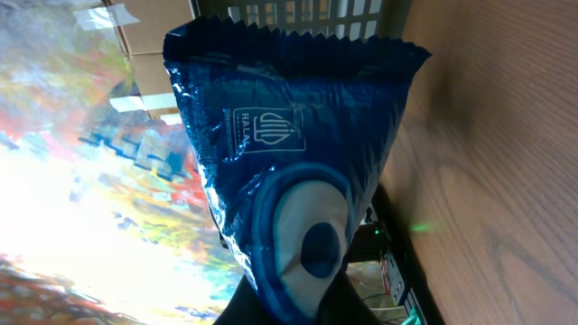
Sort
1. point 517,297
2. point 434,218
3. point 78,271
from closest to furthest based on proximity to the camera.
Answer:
point 517,297, point 434,218, point 78,271

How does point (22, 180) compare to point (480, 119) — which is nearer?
point (480, 119)

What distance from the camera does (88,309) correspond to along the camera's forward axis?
171.0 centimetres

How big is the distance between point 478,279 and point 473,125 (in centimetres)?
15.8

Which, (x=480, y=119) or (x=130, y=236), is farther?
(x=130, y=236)

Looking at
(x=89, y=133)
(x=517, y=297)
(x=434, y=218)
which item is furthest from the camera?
(x=89, y=133)

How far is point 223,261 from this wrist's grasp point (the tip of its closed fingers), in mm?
1473

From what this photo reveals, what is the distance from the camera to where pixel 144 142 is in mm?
1050

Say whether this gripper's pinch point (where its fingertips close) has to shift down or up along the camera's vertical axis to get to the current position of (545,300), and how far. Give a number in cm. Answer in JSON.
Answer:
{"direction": "down", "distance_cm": 7.1}

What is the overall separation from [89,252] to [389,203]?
1.472m

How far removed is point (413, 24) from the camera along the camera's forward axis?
1.265 feet

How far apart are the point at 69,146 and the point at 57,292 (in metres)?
1.066

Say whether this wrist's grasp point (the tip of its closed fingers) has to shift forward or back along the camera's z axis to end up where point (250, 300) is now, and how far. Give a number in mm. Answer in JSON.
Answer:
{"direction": "back", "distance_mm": 31}

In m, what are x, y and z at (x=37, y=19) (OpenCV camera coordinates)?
(-0.680, -0.388, 0.794)

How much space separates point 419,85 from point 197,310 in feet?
5.968

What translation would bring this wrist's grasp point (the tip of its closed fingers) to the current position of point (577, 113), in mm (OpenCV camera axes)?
(186, -65, 91)

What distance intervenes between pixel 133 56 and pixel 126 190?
0.581 m

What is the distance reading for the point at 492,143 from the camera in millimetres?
261

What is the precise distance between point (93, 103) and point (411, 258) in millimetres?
1027

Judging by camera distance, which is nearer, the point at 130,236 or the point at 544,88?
the point at 544,88

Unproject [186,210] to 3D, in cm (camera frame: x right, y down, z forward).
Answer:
(-42.5, 21.1, 124.6)

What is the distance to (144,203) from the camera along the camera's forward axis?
1.216m

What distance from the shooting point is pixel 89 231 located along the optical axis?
51.63 inches

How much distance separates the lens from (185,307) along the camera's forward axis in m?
1.720

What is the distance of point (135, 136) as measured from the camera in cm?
103.7

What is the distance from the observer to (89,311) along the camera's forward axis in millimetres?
1725

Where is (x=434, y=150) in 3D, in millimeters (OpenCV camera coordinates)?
(183, -13, 360)
